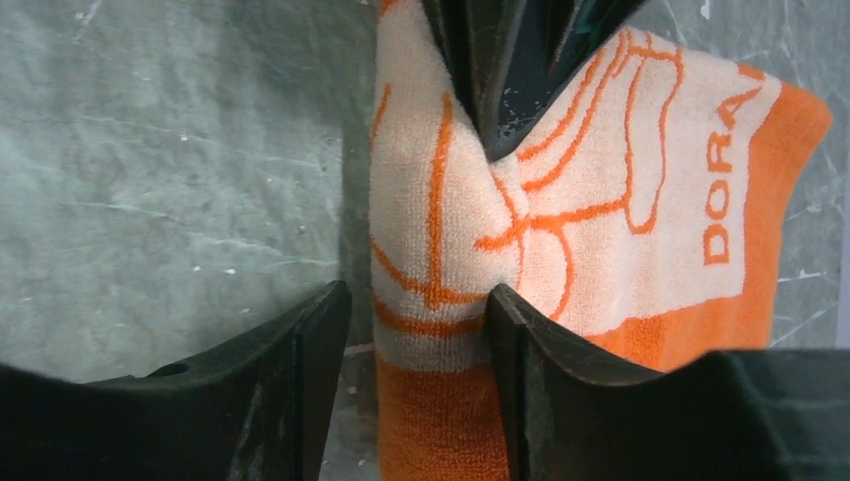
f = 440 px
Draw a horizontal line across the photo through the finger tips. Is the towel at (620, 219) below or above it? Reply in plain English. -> The towel at (620, 219) appears above the finger tips in the photo.
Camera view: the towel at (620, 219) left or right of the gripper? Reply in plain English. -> With respect to the fingers, the towel is located on the right.
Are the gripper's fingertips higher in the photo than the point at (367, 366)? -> Yes.
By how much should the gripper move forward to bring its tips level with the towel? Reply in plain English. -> Along where the gripper points, the separation between its tips and the towel is 5.3 centimeters.
